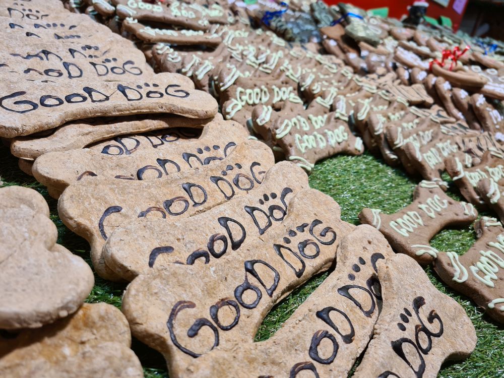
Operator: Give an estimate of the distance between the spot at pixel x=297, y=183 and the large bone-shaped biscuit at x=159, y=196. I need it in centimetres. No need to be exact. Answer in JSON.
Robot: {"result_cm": 14}
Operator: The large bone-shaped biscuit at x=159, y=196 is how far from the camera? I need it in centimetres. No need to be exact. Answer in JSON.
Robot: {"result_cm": 56}
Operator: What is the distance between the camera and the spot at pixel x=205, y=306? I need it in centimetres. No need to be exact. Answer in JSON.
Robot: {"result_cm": 49}
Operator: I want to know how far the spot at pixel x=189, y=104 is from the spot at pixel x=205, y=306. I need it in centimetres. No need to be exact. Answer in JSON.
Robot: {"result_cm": 25}
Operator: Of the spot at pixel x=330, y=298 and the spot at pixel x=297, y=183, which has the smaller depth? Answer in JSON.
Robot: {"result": "spot at pixel x=330, y=298"}
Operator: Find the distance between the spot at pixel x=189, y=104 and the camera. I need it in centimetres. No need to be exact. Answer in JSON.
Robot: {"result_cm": 67}
